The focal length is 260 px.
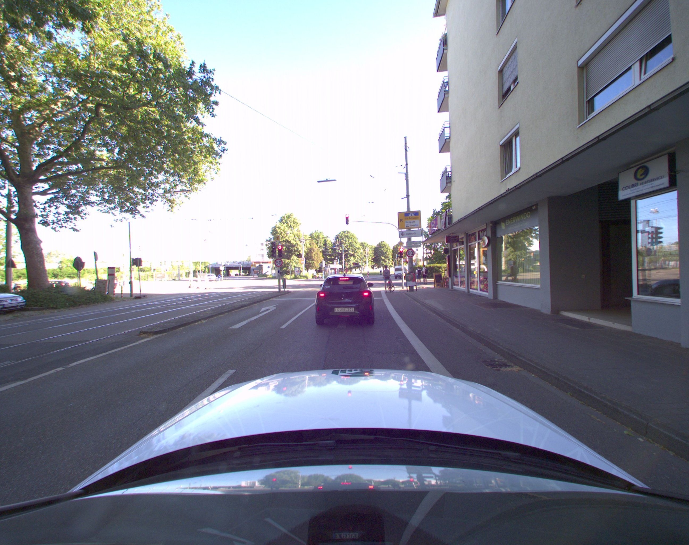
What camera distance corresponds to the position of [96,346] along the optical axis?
17.6 feet

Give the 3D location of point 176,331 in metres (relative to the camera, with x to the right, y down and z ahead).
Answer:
(-4.50, 1.56, 6.73)

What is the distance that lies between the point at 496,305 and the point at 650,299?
14.3 ft

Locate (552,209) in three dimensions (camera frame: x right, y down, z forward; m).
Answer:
(5.53, -1.67, 7.03)

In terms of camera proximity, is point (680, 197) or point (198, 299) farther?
point (198, 299)

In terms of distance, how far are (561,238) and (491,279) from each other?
12.6ft

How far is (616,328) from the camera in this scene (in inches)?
207

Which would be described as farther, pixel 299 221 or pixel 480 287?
pixel 299 221

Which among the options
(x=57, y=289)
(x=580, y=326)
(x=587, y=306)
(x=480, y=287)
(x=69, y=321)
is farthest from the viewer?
(x=57, y=289)

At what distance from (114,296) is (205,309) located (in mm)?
11980

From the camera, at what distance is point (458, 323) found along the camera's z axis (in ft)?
22.2

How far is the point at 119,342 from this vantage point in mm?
5629

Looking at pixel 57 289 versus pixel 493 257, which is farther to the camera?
pixel 57 289

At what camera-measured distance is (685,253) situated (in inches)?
155

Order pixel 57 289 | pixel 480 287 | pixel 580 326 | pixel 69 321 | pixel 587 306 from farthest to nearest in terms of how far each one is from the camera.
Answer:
pixel 57 289
pixel 480 287
pixel 69 321
pixel 587 306
pixel 580 326

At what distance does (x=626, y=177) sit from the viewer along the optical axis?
4.83 metres

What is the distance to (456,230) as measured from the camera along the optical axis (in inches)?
511

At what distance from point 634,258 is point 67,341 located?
12.0m

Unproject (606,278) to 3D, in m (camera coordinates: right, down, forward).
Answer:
(7.08, 0.20, 7.10)

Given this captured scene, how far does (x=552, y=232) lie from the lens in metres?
7.03

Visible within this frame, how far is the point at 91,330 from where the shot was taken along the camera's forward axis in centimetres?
708

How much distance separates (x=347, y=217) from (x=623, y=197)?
17.0 metres

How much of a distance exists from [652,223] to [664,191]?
53cm
